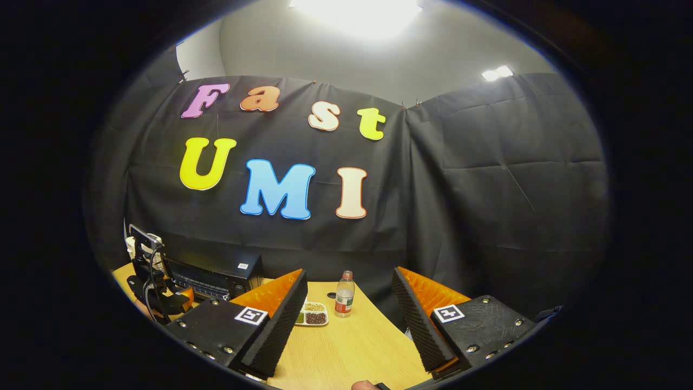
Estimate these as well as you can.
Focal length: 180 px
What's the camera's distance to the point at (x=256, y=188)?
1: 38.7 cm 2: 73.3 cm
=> 2
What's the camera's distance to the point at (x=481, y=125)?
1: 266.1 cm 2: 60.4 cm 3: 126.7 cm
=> 2
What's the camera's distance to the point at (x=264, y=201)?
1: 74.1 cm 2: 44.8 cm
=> 1
